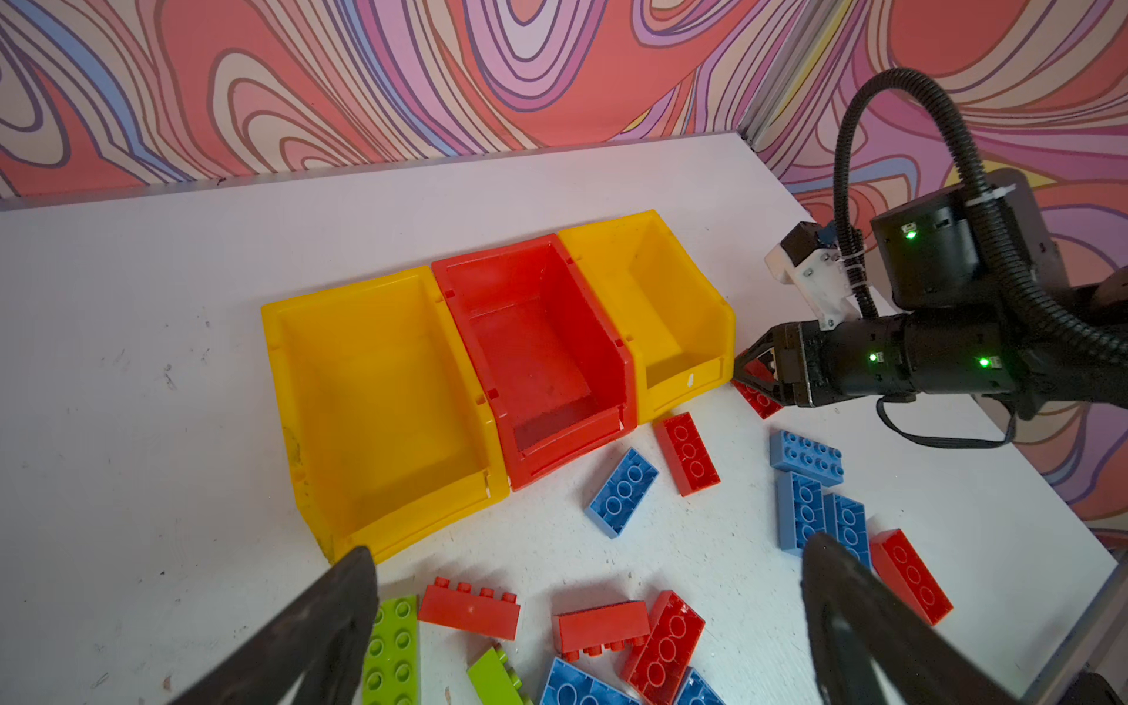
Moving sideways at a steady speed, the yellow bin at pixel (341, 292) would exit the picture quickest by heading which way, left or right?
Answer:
left
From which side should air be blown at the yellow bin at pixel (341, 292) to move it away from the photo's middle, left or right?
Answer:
right
